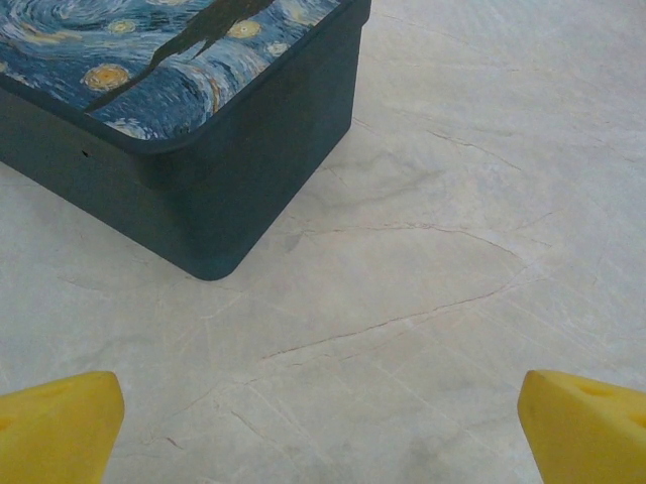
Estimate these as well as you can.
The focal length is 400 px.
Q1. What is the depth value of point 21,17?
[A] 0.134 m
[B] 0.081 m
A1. A

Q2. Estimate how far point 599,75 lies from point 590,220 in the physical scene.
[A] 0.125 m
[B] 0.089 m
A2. A

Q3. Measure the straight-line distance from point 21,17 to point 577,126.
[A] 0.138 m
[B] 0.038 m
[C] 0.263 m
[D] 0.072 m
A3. C

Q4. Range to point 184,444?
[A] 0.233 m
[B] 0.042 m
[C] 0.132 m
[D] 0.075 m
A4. C

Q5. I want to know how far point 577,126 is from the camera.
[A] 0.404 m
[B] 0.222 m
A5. B

